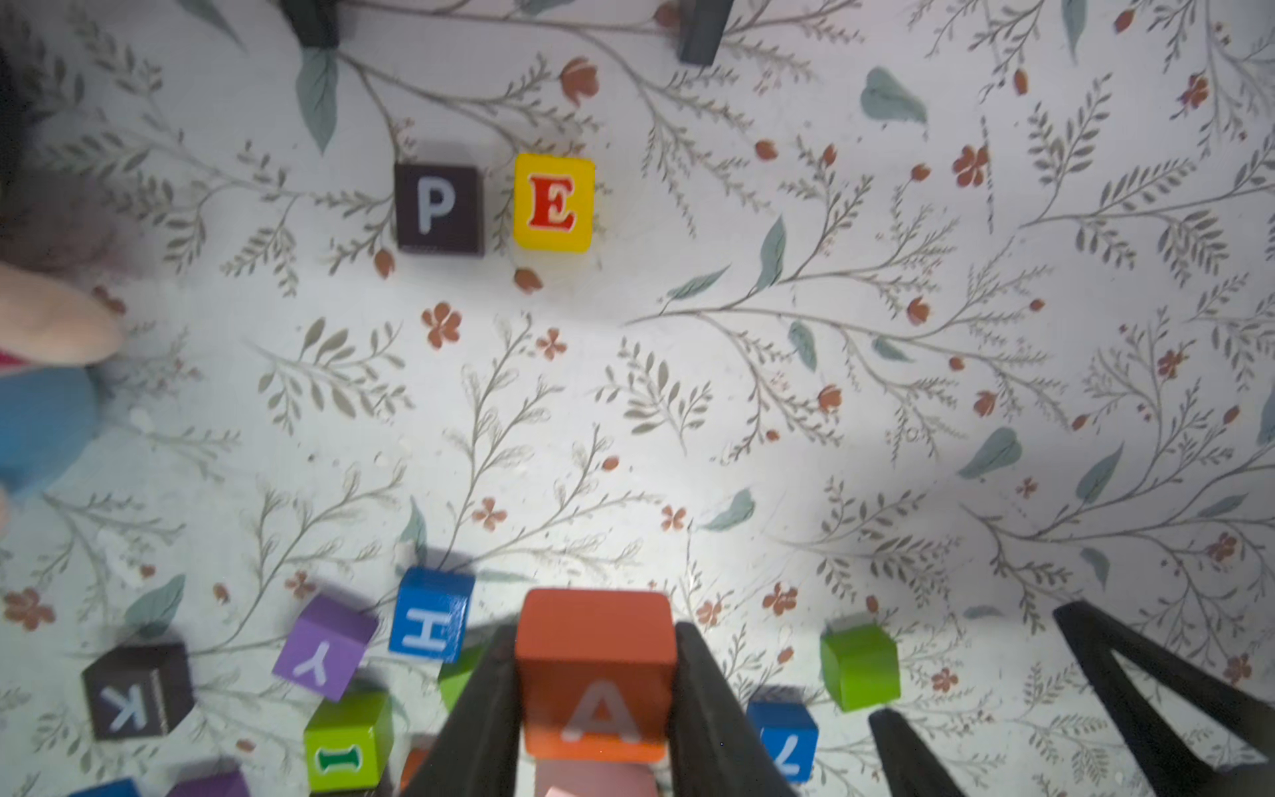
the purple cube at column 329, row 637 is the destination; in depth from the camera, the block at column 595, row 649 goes farther
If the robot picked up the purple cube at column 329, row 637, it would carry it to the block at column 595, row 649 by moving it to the right in the frame.
